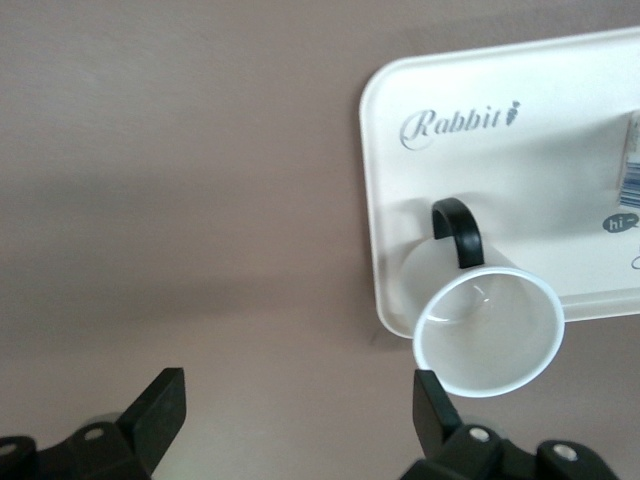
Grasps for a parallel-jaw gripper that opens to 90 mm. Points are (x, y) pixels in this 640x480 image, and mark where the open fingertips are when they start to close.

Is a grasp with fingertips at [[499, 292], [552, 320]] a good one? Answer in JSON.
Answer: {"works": false, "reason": "slips"}

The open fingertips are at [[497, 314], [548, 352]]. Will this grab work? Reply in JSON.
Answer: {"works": true}

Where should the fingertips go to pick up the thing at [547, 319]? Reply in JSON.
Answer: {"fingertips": [[477, 288], [536, 230]]}

